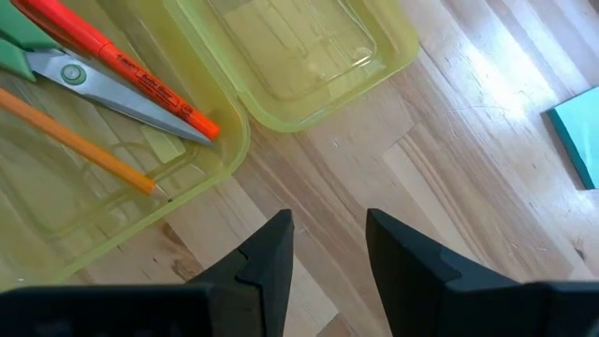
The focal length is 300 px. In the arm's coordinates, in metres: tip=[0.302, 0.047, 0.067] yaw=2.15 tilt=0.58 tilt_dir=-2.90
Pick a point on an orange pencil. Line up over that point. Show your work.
Orange pencil: pixel (21, 110)
Going straight down, the gripper lands at: (294, 222)
Error right in the image ≈ -0.143 m
Error up in the image ≈ 0.053 m
Image right, in the arm's axes = (cos(yaw), sin(yaw)) = (cos(2.15), sin(2.15)) = (-0.547, 0.837)
Image up, in the arm's axes = (-sin(yaw), cos(yaw)) = (-0.837, -0.547)
Move = error right · image right + error up · image up = -0.143 · (-0.547, 0.837) + 0.053 · (-0.837, -0.547) = (0.034, -0.149) m
Goal = tip + move = (0.302, 0.047) + (0.034, -0.149) = (0.336, -0.102) m
Distance to move = √(0.034² + (-0.149)²) = 0.153 m
Lined up already (within 0.02 m)? 0.153 ≥ 0.02, so no
